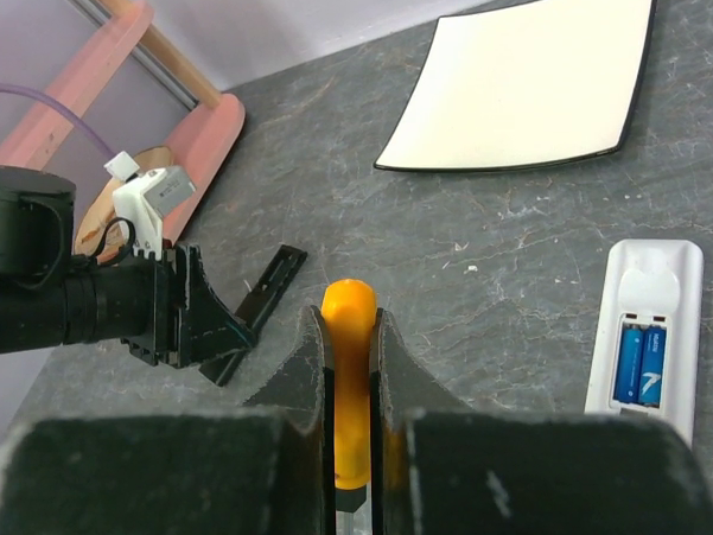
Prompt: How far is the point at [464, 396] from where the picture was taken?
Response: From the lens, the point at [464, 396] is about 12.1 inches away.

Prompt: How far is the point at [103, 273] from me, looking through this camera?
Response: The range from the camera to the point at [103, 273] is 13.2 inches.

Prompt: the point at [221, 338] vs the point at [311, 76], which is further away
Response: Comparing the point at [221, 338] with the point at [311, 76], the object at greater depth is the point at [311, 76].

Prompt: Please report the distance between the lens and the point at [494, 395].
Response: In this image, the depth of the point at [494, 395] is roughly 11.8 inches.

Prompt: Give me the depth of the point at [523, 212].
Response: The point at [523, 212] sits 14.0 inches from the camera.

